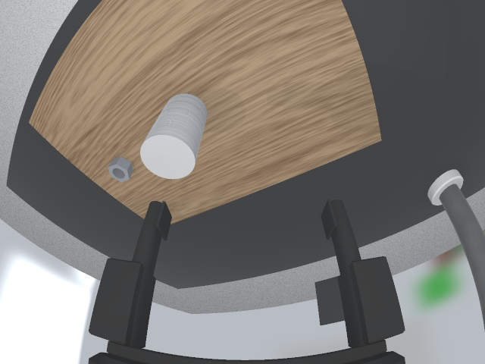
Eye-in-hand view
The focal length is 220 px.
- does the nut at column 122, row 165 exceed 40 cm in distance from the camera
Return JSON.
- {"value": false}
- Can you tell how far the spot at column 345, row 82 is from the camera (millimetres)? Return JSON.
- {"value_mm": 204}
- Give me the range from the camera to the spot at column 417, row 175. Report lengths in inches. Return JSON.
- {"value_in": 12.0}
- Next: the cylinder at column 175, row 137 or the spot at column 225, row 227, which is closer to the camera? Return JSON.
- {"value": "cylinder at column 175, row 137"}
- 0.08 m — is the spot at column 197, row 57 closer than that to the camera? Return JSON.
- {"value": false}
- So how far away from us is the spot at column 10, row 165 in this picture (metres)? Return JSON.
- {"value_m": 0.284}
